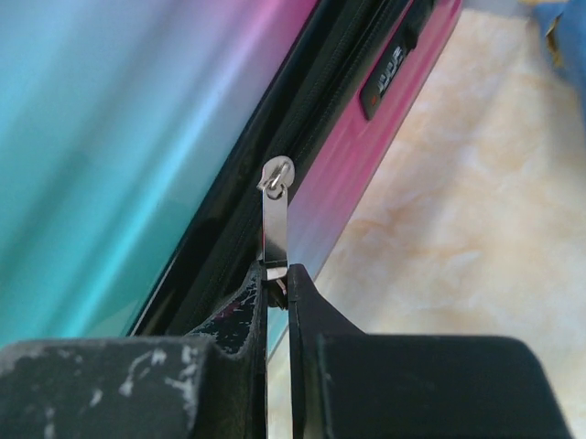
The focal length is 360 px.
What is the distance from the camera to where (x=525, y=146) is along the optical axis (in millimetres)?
215

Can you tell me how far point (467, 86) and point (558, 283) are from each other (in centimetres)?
13.6

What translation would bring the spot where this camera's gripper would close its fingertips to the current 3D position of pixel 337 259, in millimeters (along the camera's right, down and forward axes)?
(33, 4, 90)

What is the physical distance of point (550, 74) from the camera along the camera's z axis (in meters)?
0.22

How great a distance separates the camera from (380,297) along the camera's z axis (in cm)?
22.3

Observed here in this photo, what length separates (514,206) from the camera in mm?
209

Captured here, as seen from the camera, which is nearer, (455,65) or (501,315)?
(501,315)

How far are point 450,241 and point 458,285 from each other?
26 millimetres

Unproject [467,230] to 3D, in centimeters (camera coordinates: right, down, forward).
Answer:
(10.5, 0.4, 21.5)

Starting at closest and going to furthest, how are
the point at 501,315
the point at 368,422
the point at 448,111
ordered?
1. the point at 368,422
2. the point at 501,315
3. the point at 448,111

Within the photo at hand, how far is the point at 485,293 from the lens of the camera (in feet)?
0.66

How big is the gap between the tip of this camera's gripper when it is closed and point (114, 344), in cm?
11.7

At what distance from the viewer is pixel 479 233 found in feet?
0.69

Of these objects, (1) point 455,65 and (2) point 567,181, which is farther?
(1) point 455,65

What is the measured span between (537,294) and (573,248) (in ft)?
0.10

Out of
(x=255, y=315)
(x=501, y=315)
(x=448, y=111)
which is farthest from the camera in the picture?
(x=448, y=111)

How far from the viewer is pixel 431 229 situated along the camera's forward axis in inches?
8.75

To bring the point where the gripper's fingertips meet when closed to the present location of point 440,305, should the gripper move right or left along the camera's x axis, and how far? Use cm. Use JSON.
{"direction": "right", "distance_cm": 9.0}

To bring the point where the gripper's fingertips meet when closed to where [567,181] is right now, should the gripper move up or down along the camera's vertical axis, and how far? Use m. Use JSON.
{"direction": "up", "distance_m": 0.044}

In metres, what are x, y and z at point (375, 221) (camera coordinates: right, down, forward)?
(0.055, -0.001, 0.237)

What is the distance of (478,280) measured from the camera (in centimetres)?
20.5

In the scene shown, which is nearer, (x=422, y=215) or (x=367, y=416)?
(x=367, y=416)

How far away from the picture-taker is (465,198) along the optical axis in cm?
22.0

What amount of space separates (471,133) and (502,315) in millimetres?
113

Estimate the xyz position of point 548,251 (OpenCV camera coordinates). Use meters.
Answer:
(0.141, 0.016, 0.196)

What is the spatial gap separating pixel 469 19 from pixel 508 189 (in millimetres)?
130

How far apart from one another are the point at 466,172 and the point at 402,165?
0.04m
